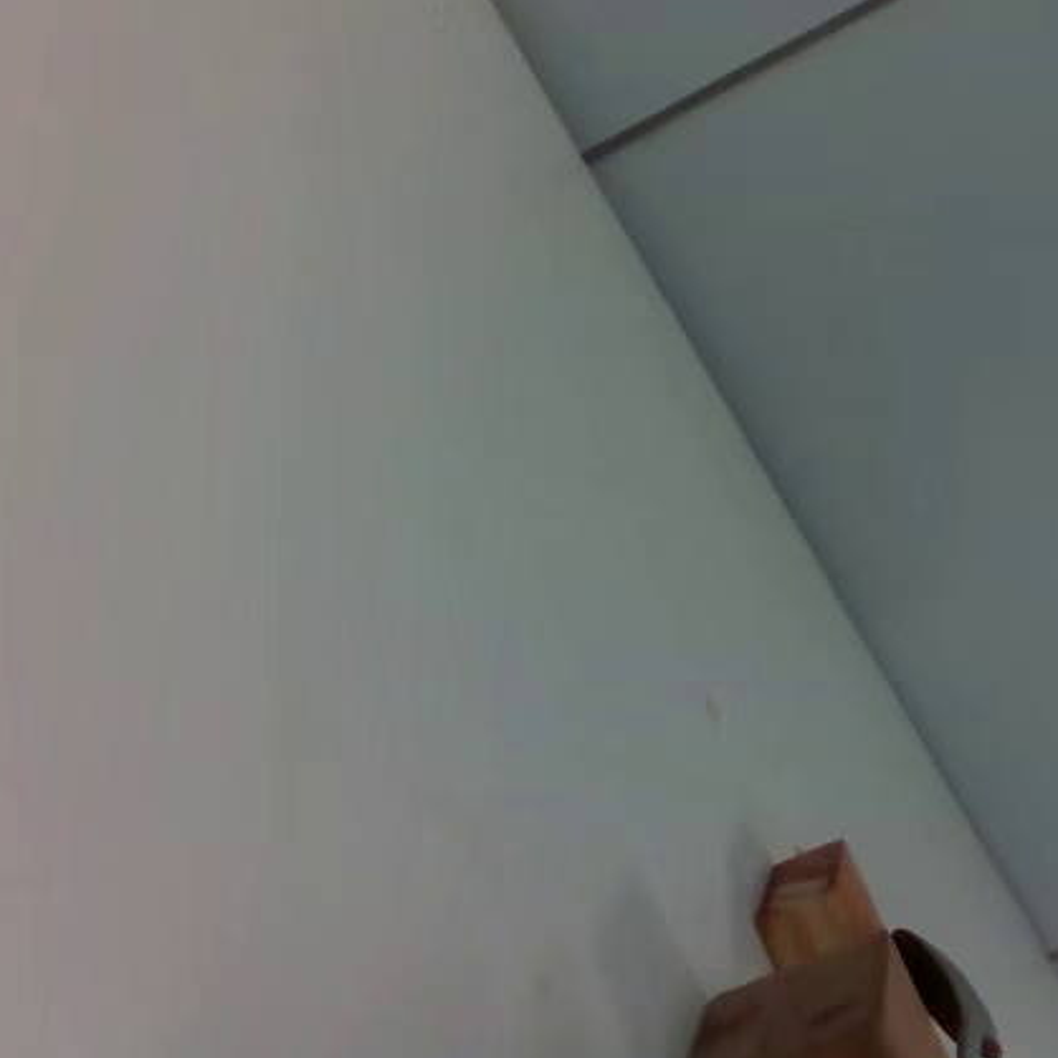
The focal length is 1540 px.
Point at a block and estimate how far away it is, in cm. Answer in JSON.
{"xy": [836, 1021], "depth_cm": 19.6}
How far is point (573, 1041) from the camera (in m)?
0.177
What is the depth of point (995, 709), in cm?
57.5
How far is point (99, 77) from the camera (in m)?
0.176
